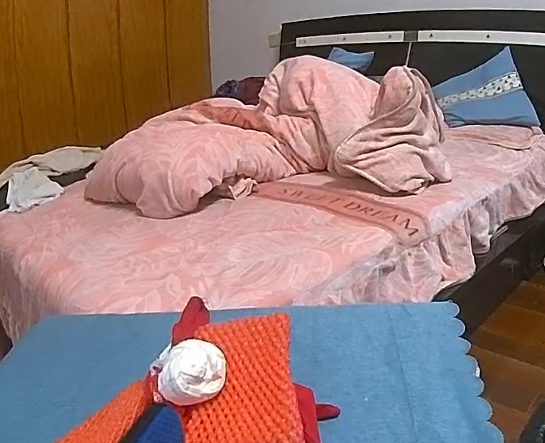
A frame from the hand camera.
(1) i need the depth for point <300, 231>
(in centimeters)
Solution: About 105.8 cm.
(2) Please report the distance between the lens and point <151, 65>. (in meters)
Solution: Roughly 3.490 m.
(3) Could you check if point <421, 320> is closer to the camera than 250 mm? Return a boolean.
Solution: false
